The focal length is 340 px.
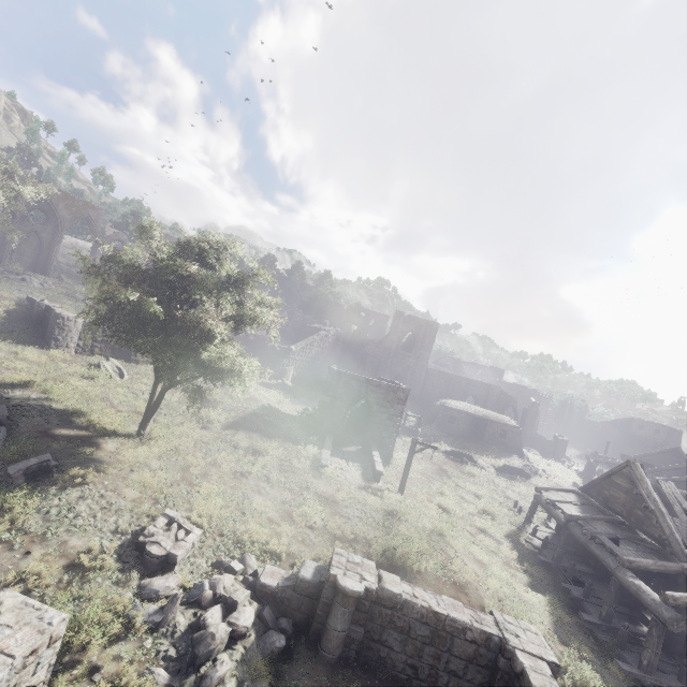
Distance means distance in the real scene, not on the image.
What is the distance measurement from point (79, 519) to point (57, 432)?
5.19 m

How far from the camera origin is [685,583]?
537 inches

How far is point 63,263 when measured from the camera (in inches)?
2007

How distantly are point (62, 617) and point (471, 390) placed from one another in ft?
147

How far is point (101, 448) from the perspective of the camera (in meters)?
13.7

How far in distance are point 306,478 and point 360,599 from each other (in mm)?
8472

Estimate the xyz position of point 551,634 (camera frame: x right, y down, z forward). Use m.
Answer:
(7.43, 10.43, 12.29)

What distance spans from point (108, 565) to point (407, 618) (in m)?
7.91

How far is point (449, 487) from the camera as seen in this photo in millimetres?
24703

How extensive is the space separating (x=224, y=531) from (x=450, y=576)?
8.77m

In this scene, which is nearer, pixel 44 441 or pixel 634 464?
pixel 44 441

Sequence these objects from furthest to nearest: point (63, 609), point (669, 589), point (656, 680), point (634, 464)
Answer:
point (634, 464)
point (669, 589)
point (656, 680)
point (63, 609)

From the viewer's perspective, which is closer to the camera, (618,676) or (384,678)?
(384,678)

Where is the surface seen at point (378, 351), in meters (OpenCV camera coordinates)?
(4.60, 1.06, 45.28)

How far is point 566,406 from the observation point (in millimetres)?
79938

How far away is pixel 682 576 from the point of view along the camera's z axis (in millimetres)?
13781

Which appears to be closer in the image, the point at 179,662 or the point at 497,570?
the point at 179,662

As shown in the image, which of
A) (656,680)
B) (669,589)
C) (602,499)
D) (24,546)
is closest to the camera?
(24,546)

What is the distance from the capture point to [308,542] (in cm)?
1311

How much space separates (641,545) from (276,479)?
55.0 feet

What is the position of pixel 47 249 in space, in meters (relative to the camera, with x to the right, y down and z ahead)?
(-33.60, -10.67, 39.03)

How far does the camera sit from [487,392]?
44.9 m

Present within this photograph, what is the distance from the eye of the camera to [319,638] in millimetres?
9086
